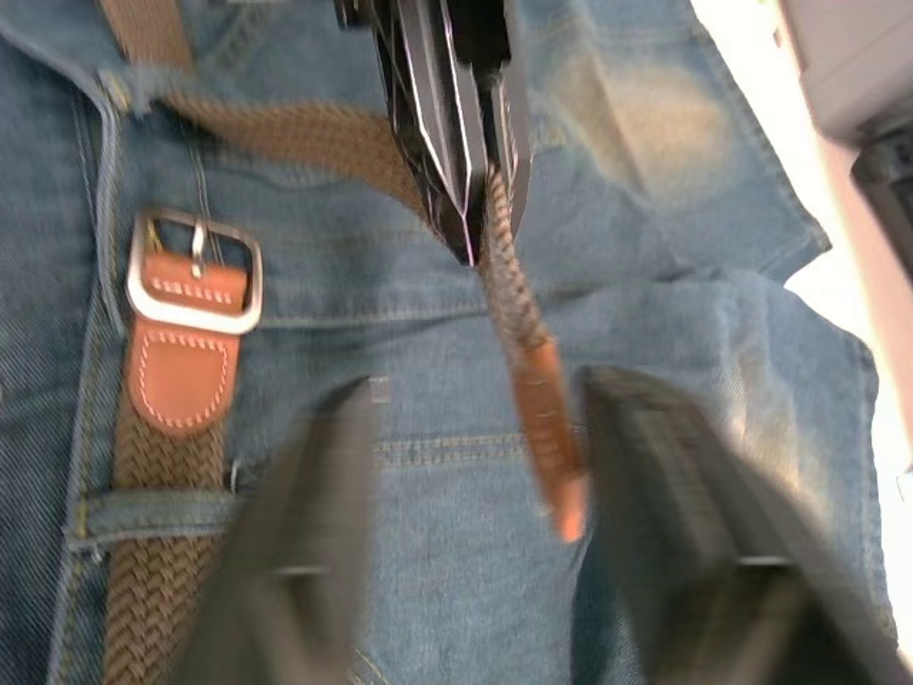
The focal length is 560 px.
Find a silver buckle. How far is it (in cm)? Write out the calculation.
Position in the image: (236, 324)
Edges: (130, 259), (261, 283)
Size in the image = √((261 − 130)² + (283 − 259)²) = 133 px
True size ≈ 4.1 cm
Depth = focal length × true size ÷ size in the image = 560 × 4.1 ÷ 133 = 17.3 cm
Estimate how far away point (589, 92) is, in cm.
38.0
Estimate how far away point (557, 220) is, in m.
0.32
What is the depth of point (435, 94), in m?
0.13
